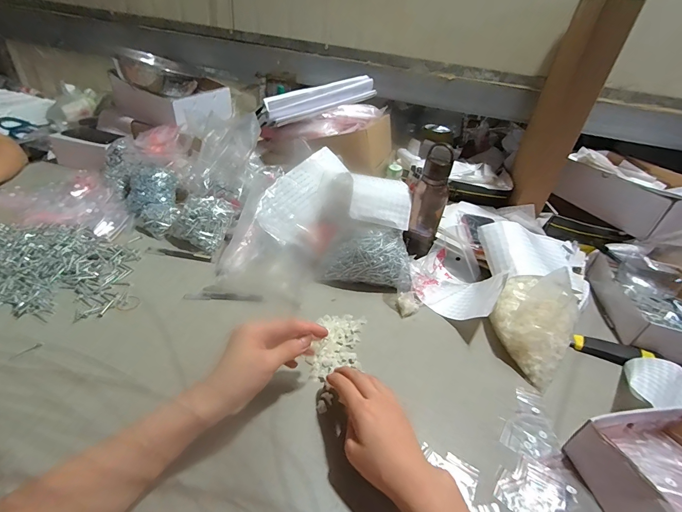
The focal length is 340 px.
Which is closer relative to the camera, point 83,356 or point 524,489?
point 524,489

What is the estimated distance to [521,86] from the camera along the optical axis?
33.29 inches

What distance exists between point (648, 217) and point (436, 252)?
0.484 meters

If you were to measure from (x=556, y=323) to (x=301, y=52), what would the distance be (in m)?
0.913

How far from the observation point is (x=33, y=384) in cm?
42.6

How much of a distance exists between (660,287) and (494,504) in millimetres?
578

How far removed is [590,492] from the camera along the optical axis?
1.255 feet

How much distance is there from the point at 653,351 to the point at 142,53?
136.4 centimetres

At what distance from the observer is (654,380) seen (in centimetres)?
47.8

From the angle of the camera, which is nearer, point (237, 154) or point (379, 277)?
point (379, 277)

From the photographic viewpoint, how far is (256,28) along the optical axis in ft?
3.117

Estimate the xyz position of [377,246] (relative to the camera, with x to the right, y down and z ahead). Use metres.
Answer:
(0.067, -0.016, 0.617)

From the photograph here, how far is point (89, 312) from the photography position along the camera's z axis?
0.515m

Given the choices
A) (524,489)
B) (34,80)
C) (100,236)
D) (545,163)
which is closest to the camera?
(524,489)

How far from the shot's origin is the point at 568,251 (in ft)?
2.509

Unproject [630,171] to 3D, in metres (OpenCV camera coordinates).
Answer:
(0.759, -0.222, 0.883)

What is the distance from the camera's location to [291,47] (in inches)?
37.33

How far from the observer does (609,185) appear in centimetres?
75.7

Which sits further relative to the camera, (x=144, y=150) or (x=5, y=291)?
(x=144, y=150)

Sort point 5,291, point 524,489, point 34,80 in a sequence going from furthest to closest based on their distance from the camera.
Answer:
point 34,80
point 5,291
point 524,489

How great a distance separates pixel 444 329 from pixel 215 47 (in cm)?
105.1

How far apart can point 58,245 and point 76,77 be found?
0.987 meters

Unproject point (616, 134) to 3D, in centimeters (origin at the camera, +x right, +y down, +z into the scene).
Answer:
(69.5, -30.5, 84.8)
